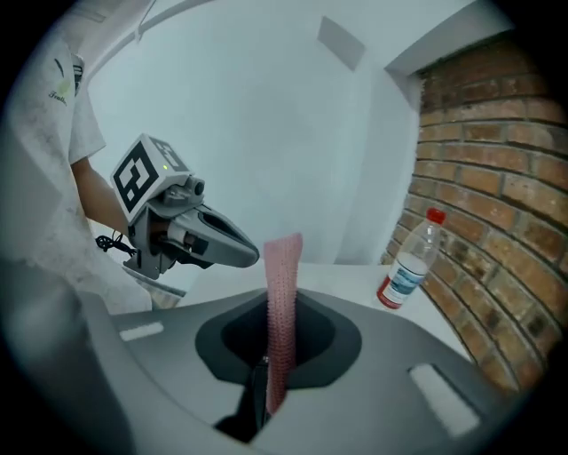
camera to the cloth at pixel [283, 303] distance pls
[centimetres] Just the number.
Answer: 7.5
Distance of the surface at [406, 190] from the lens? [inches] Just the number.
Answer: 14.5
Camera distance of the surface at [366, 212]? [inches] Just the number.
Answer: 17.0
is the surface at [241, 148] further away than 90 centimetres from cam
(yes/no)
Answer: no
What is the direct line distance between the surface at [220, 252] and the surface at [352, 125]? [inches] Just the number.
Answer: 21.5
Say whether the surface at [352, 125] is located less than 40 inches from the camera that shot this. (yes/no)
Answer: yes
